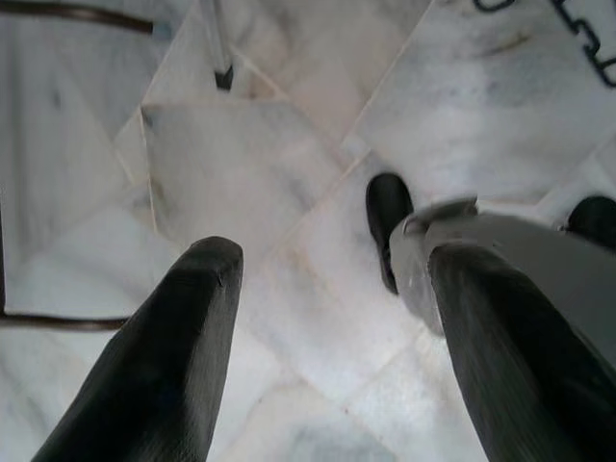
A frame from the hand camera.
How far does the camera sit from the surface at (149, 206)?
64.9 centimeters.
Distance of the surface at (358, 414) from the lens?
66.4 centimeters.
From the camera, how far is the surface at (278, 336)?
65.6 centimeters.
How far does the surface at (501, 85) lie from the point of view of this shot?
57.0 centimeters.
Say whether the surface at (408, 88) is located less than 28 centimeters from the camera that shot this. Reply YES or NO.
NO.
